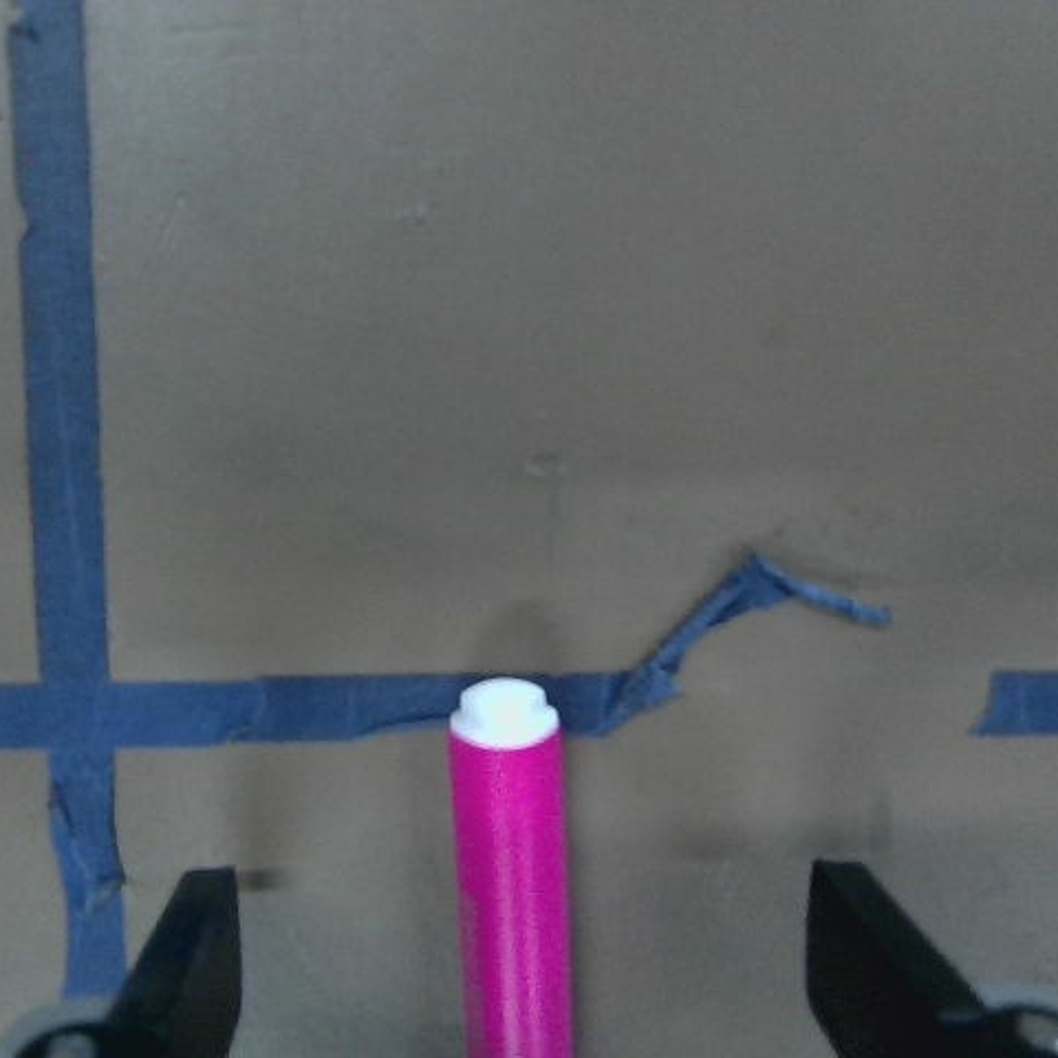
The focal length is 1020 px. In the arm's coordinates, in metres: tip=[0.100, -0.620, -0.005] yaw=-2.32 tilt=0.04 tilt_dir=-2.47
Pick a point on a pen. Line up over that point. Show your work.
Pen: at (508, 884)
Going straight down, the gripper lands at: (520, 905)
Offset right in the image ≈ -0.003 m
Offset up in the image ≈ 0.011 m
Image right, in the arm's axes = (cos(yaw), sin(yaw)) = (cos(-2.32), sin(-2.32)) = (-0.681, -0.732)
Image up, in the arm's axes = (-sin(yaw), cos(yaw)) = (0.732, -0.681)
Move = offset right * image right + offset up * image up = -0.003 * (-0.681, -0.732) + 0.011 * (0.732, -0.681) = (0.010, -0.005) m
New position = tip + move = (0.100, -0.620) + (0.010, -0.005) = (0.110, -0.625) m
Distance to move = sqrt(0.010^2 + (-0.005)^2) = 0.011 m
Lined up to begin with (within 0.02 m)? 0.011 < 0.02, so yes
